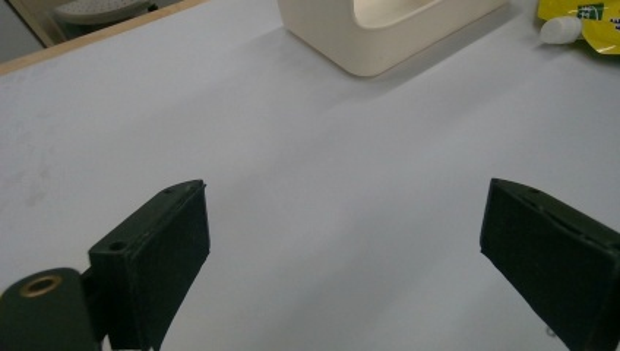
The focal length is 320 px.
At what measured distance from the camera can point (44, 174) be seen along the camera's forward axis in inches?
8.75

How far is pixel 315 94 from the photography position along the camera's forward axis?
0.834 feet

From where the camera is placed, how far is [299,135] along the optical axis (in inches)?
9.00

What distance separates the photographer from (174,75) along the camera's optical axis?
0.283m

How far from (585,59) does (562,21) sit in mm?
38

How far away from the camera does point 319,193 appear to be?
0.648ft

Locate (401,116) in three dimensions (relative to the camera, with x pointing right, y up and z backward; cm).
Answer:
(6.7, 4.4, -23.3)

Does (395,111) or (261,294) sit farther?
(395,111)

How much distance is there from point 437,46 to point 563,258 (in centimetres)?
25.9

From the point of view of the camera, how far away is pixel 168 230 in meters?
0.073

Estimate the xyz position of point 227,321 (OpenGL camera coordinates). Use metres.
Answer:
(-0.041, -0.072, -0.156)

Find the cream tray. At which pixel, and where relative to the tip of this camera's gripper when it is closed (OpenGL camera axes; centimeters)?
[351, 50], offset (2.1, 10.0, -12.0)

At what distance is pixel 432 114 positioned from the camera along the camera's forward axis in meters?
0.232

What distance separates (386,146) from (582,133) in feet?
0.431

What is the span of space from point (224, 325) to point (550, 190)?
19.9cm

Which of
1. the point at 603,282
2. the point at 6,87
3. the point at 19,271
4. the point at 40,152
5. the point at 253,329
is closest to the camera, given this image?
the point at 603,282

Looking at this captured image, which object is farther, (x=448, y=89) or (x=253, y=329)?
(x=448, y=89)

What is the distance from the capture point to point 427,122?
228 mm
